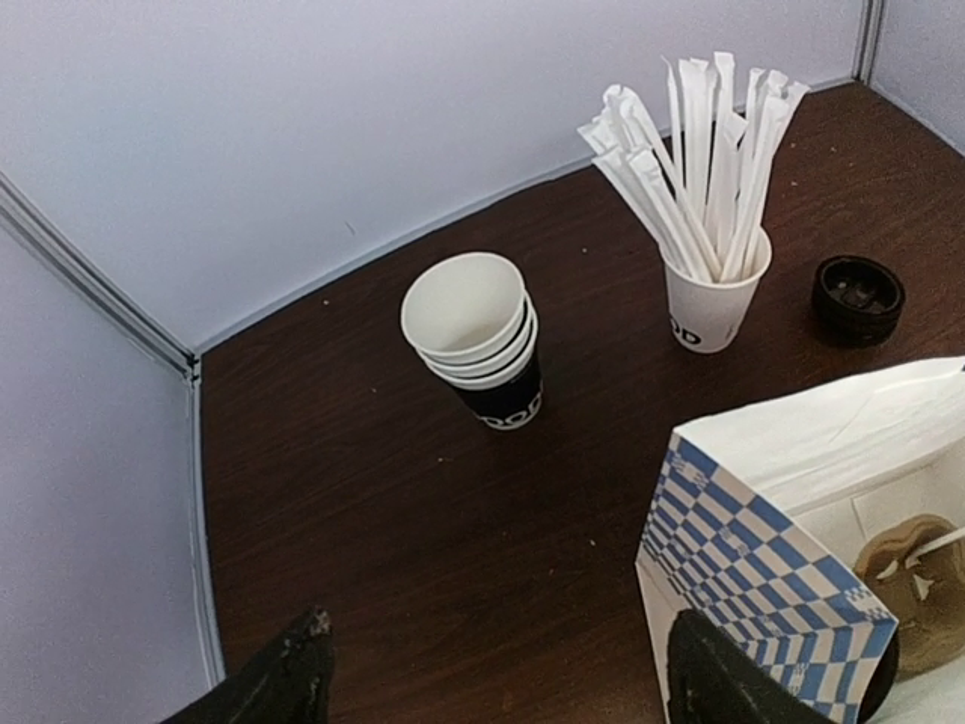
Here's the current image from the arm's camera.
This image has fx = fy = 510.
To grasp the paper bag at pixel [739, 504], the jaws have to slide right.
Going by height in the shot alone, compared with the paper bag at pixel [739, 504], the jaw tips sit lower.
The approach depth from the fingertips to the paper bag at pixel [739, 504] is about 3.7 centimeters.
